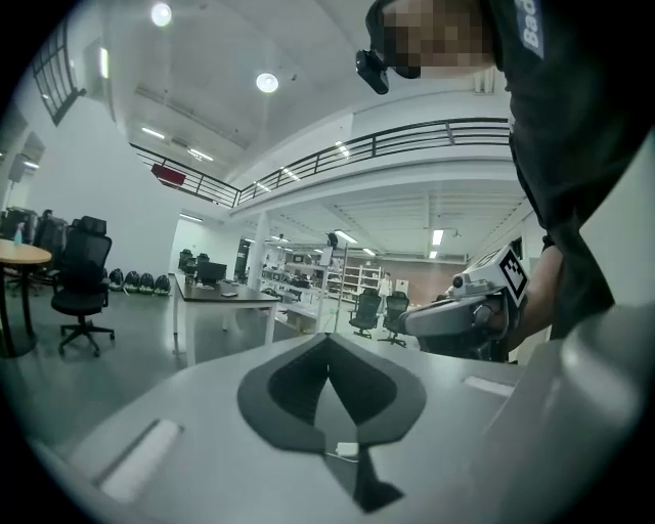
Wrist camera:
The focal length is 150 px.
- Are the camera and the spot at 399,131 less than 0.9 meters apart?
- no
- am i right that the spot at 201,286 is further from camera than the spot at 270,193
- no
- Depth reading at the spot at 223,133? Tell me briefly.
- Looks like 3.49 meters.
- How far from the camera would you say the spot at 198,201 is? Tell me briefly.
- 4.08 meters or so.
